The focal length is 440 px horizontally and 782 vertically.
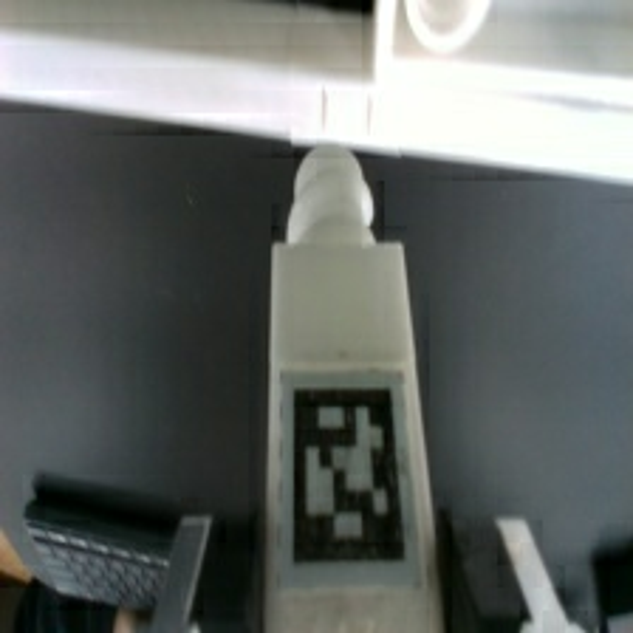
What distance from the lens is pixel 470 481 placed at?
37.8cm

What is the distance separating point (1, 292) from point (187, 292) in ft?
0.442

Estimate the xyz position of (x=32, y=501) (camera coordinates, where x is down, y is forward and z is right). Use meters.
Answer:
(0.109, 0.457, -0.294)

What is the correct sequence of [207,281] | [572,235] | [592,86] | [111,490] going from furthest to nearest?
[111,490], [207,281], [572,235], [592,86]

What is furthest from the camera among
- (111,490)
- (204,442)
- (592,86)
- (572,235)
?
(111,490)

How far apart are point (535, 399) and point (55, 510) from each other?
45.1 cm

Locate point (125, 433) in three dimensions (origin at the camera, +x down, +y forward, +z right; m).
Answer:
(0.060, 0.390, -0.170)

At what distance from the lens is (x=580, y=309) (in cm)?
28.1

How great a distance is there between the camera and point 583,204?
24.3cm

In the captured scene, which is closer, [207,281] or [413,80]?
[413,80]

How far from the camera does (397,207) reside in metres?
0.253

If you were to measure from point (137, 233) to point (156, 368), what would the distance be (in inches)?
3.28

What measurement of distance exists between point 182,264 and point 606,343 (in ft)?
0.911

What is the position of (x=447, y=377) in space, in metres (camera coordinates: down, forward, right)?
(0.026, 0.319, 0.091)

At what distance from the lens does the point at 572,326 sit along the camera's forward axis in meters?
0.288

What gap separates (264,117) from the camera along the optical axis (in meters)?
0.197

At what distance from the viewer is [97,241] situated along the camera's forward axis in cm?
28.6

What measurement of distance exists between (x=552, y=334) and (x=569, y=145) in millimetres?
120

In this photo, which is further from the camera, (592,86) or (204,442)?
(204,442)

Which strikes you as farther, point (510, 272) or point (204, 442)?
point (204, 442)

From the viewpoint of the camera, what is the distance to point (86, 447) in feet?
1.329

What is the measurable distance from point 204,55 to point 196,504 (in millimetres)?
312

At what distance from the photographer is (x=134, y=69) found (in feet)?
0.623
